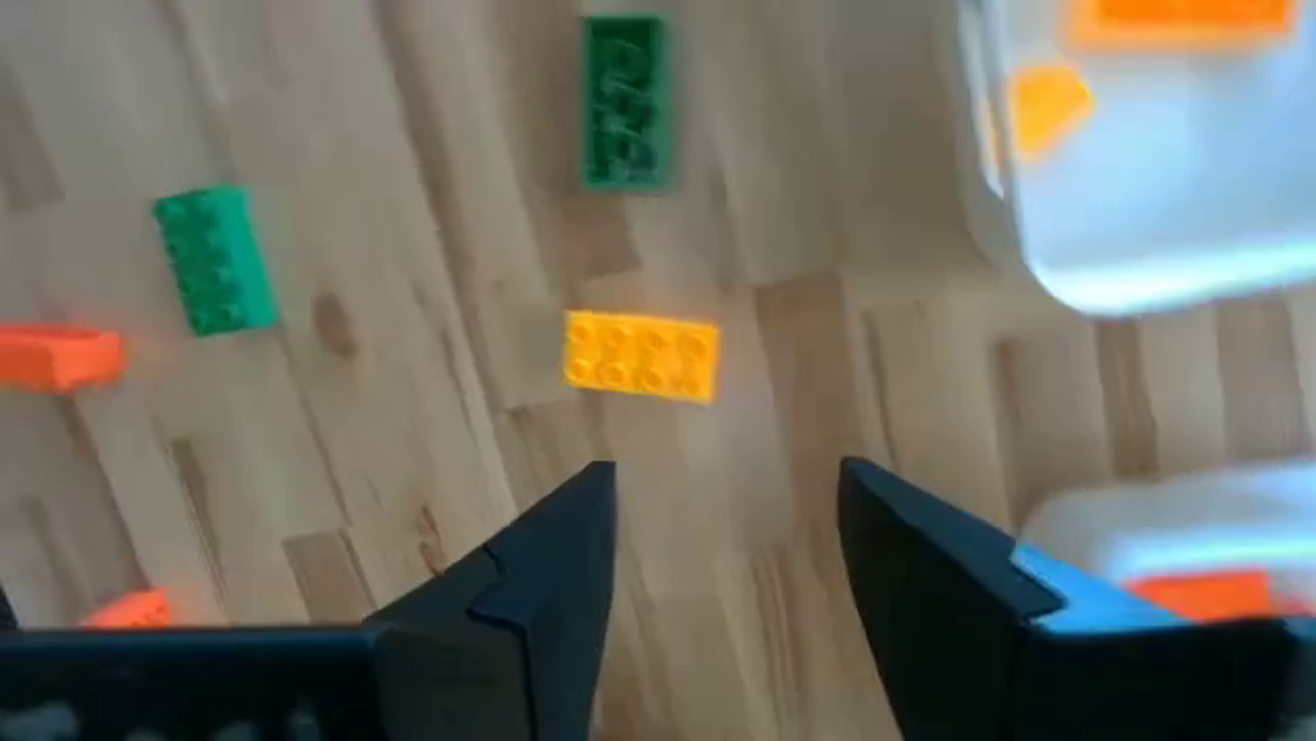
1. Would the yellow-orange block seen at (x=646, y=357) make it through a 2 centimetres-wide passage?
no
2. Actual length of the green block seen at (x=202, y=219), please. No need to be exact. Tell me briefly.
6 centimetres end to end.
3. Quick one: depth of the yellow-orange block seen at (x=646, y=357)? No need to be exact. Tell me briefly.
I'd say 28 centimetres.
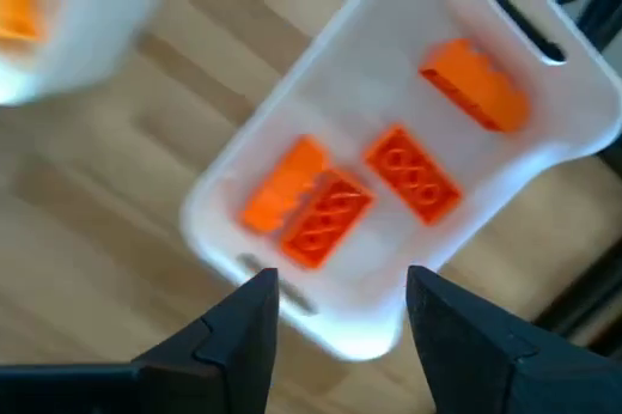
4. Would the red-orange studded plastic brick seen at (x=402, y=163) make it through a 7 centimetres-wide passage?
yes
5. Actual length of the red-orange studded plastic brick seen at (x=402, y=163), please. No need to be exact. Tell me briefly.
7 centimetres end to end.
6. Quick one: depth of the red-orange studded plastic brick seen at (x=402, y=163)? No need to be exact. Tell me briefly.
I'd say 25 centimetres.
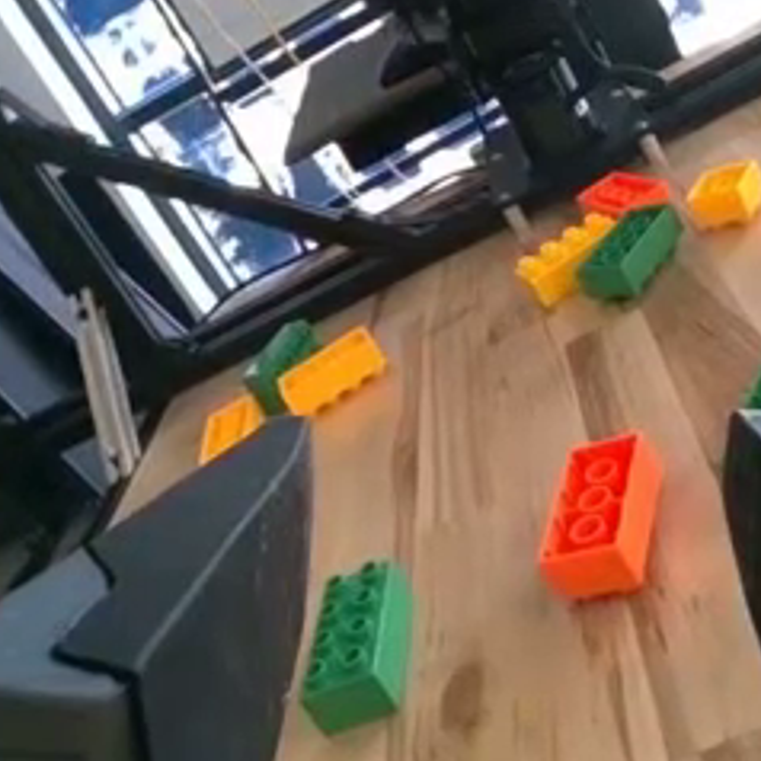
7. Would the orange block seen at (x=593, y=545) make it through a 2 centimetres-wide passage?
no
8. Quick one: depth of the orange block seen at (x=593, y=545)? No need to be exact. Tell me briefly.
I'd say 36 centimetres.
